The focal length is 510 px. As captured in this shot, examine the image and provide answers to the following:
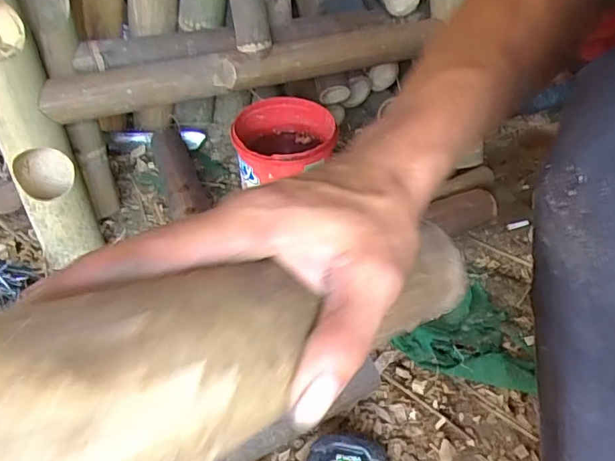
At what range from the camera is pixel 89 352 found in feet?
0.450

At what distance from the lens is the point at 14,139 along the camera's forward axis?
1.978 feet

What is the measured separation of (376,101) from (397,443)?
25.34 inches

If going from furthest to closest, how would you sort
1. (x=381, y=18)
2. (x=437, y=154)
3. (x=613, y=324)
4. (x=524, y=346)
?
(x=381, y=18) → (x=524, y=346) → (x=437, y=154) → (x=613, y=324)

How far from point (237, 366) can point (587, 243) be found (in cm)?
12.4

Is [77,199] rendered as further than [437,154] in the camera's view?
Yes

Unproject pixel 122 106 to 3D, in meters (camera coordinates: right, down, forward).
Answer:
(-0.232, -0.155, 0.644)

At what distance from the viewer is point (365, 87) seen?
3.062 feet

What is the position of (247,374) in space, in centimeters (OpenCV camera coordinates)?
(-2.0, 4.8, 17.2)

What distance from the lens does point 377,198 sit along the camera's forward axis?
215 mm

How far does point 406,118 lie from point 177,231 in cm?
12.5

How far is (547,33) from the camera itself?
0.937ft

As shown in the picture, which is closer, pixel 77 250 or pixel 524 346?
pixel 524 346

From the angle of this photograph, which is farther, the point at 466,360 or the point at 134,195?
the point at 134,195

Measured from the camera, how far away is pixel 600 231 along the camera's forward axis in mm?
168

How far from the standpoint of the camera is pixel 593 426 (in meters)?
0.225

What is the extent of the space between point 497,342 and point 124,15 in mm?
699

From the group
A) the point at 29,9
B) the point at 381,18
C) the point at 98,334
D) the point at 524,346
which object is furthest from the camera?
the point at 381,18

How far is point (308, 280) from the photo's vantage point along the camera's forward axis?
20.3 centimetres

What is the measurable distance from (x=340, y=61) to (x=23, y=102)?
1.340 feet

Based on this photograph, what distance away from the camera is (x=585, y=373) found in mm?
212

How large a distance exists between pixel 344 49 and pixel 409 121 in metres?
0.522

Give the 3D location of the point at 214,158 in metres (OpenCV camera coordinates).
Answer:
(-0.163, -0.126, 0.903)
